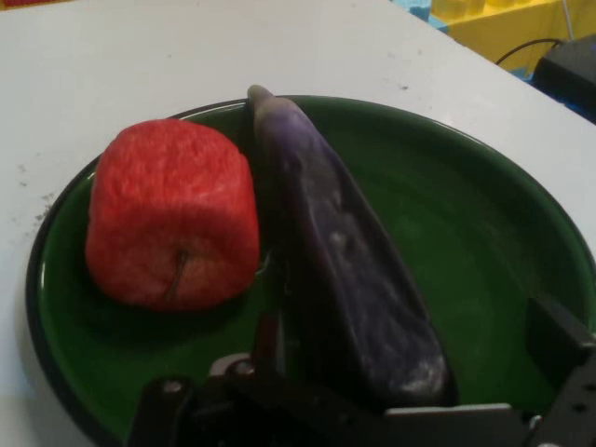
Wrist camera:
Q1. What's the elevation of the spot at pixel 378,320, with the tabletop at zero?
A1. It's 4.0 cm up.

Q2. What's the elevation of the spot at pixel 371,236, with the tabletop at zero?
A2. It's 3.9 cm up.

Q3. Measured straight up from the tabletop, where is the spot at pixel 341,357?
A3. It's 3.2 cm up.

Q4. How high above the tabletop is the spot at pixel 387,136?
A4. It's 2.3 cm up.

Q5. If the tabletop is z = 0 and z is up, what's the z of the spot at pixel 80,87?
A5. It's 0.0 cm up.

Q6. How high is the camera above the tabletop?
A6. It's 19.0 cm up.

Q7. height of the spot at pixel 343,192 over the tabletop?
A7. Its height is 4.0 cm.

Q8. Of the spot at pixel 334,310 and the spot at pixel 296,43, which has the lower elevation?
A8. It's the spot at pixel 296,43.

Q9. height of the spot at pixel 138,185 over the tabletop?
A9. It's 6.3 cm up.

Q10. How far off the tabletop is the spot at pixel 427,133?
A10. Its height is 3.0 cm.

